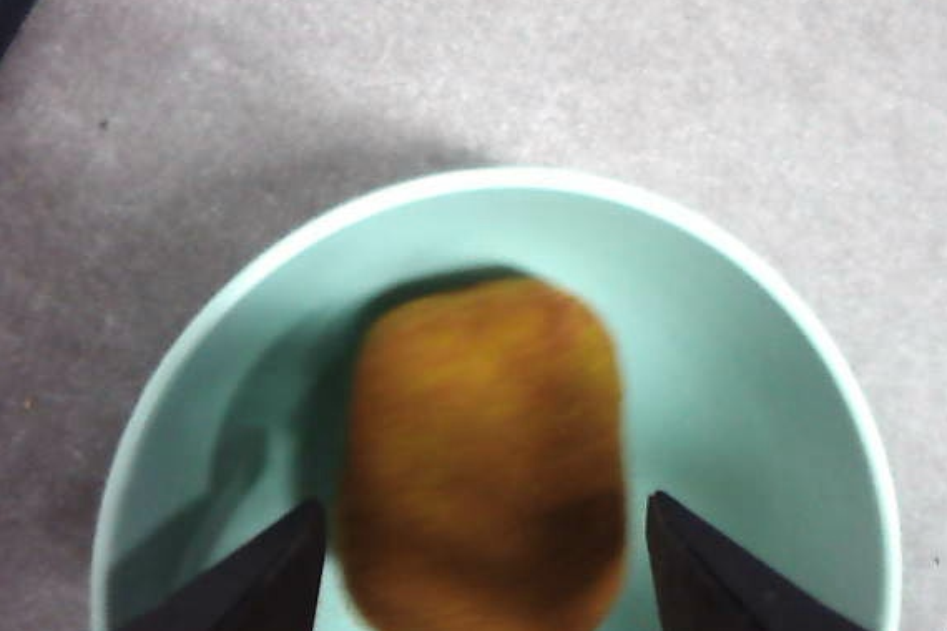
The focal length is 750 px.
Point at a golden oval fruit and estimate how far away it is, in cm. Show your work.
Location: (480, 434)
Edge pixels: (343, 474), (623, 474)
Span in the image = 623 - 343 = 280 px
True span ≈ 4.8 cm
Depth = focal length * true span / span in the image = 750 * 4.8 / 280 = 12.9 cm
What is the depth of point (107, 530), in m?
0.106
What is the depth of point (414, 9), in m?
0.172
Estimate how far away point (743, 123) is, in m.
0.182
